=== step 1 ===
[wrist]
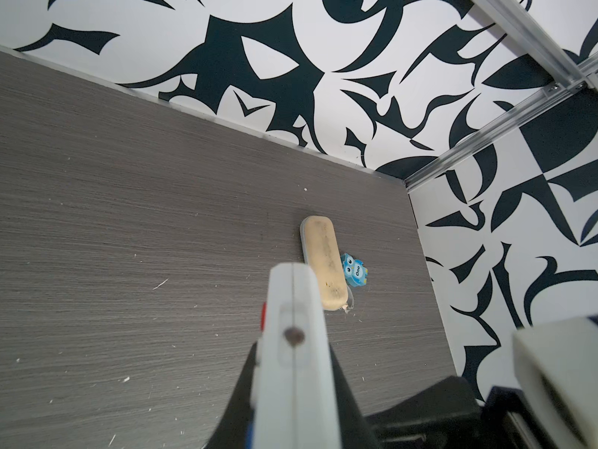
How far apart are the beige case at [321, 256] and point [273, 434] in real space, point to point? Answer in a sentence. I get 453 mm.
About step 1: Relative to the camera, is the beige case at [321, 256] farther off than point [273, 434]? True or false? True
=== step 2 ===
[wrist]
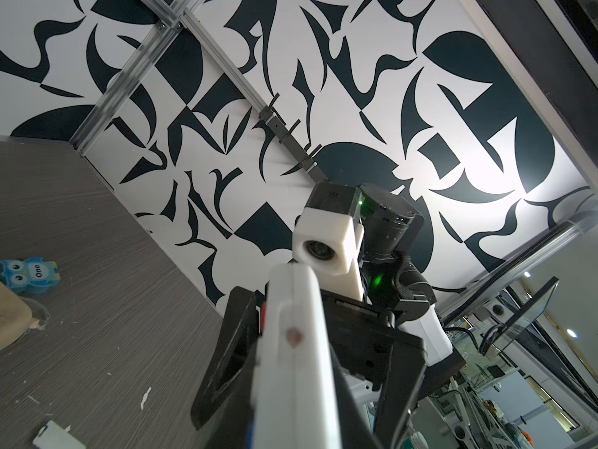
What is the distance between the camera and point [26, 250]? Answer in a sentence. Its depth is about 413 mm.
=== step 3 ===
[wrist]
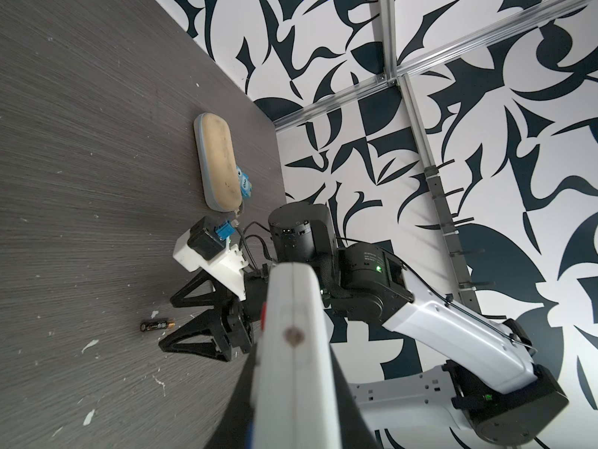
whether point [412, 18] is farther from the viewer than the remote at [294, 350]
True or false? True
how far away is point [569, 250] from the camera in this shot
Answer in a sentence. That's 634 mm.
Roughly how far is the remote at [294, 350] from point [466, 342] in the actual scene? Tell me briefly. Looks like 324 mm.
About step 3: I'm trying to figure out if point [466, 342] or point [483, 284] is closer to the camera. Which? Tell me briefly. point [466, 342]
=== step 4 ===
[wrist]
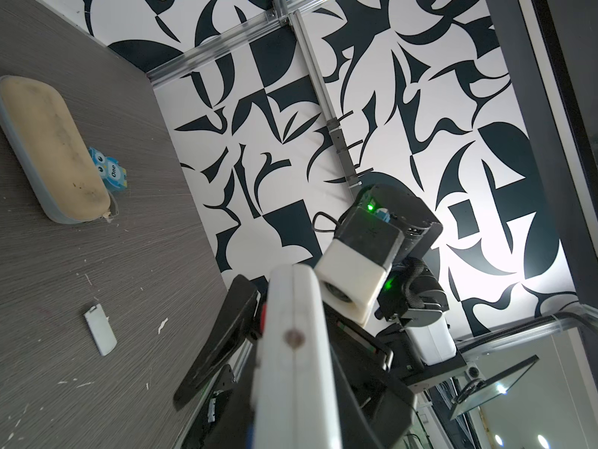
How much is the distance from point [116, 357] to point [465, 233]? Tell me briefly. Estimated: 841 mm.
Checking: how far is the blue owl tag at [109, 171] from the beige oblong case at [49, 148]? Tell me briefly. 115 mm
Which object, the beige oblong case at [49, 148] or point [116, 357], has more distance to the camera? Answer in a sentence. That's point [116, 357].
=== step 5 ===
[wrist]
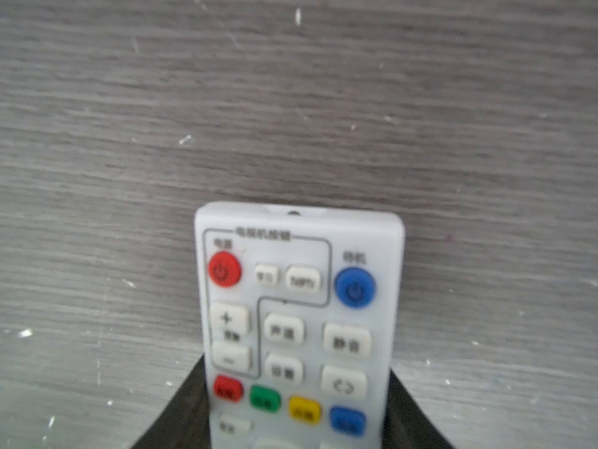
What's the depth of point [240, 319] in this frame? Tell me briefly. Close to 63 mm.
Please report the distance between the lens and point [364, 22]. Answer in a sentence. Its depth is about 59 mm.
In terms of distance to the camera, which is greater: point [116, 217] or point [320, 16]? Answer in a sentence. The more distant is point [116, 217].
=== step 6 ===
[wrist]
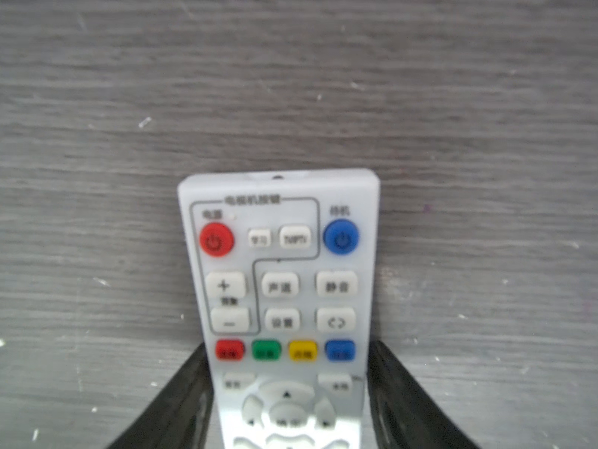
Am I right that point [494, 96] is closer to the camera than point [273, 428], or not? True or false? True
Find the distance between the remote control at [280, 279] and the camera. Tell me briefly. Approximately 67 mm.
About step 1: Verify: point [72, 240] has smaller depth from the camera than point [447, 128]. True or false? True
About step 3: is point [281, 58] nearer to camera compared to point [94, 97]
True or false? False
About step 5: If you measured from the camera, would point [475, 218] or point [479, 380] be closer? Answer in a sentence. Point [475, 218] is the nearer one.
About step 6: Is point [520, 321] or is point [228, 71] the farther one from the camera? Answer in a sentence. Point [520, 321] is further.
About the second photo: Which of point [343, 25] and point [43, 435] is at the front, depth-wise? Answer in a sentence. It's point [43, 435].
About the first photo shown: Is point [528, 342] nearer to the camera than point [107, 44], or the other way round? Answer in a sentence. Point [528, 342] is nearer.
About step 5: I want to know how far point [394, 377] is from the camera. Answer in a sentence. That's 72 mm.
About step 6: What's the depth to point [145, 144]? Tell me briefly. Depth: 69 mm.
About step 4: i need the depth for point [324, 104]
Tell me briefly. 695 mm, roughly.
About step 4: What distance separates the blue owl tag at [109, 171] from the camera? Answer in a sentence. The depth is 406 mm.
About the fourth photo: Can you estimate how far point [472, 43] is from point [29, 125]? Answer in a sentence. It comes to 954 mm.
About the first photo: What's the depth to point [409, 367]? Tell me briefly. Maybe 572 mm.
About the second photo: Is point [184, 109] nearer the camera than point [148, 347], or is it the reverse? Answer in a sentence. Point [148, 347] sits closer.
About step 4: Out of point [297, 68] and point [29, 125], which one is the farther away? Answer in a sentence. Point [297, 68] is deeper.
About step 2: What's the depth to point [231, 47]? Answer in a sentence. Point [231, 47] sits about 624 mm away.
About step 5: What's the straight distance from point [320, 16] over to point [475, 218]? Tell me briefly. approx 68 mm
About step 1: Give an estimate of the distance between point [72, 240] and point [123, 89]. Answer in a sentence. It comes to 306 mm.
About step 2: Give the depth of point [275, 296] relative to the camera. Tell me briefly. 81 mm, roughly.
